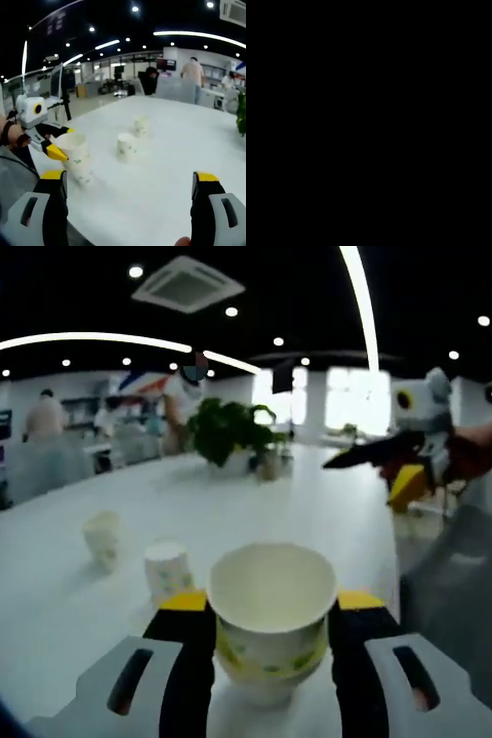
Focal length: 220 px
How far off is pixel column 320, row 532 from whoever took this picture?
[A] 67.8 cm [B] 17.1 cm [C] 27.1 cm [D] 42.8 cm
[D] 42.8 cm

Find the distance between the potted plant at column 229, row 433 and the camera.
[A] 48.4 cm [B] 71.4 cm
[B] 71.4 cm

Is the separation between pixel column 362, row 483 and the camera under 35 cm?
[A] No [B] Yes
[A] No

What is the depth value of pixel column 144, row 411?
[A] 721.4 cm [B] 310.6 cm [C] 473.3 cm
[C] 473.3 cm

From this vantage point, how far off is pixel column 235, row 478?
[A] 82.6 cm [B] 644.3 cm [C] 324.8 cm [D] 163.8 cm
[A] 82.6 cm

